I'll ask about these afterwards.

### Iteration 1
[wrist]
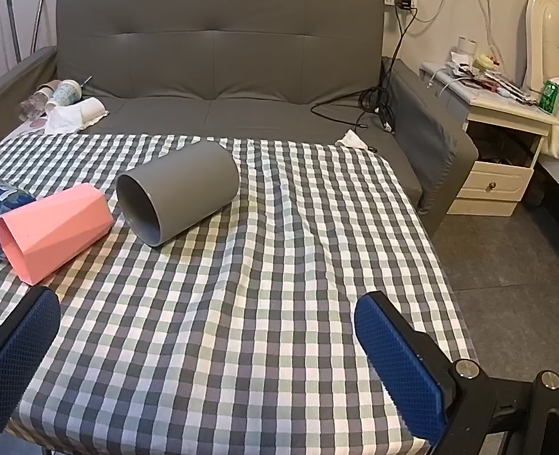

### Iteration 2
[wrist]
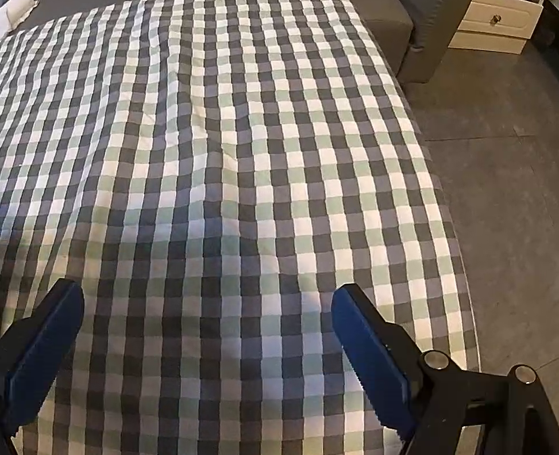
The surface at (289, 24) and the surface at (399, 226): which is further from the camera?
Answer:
The surface at (289, 24)
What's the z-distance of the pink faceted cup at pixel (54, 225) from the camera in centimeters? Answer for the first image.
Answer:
Roughly 24.2 centimetres
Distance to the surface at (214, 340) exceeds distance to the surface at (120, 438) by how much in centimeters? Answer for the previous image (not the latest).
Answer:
Roughly 6.8 centimetres
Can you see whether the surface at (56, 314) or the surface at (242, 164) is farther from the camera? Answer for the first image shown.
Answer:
The surface at (242, 164)
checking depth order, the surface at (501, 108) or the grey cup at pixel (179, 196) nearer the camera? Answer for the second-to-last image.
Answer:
The grey cup at pixel (179, 196)
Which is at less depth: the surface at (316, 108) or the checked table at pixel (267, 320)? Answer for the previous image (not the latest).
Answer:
The checked table at pixel (267, 320)
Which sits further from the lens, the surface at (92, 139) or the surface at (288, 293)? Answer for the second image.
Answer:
The surface at (92, 139)
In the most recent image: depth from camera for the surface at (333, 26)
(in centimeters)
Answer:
Roughly 25.4 centimetres
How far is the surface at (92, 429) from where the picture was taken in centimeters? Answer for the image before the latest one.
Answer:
Roughly 17.6 centimetres
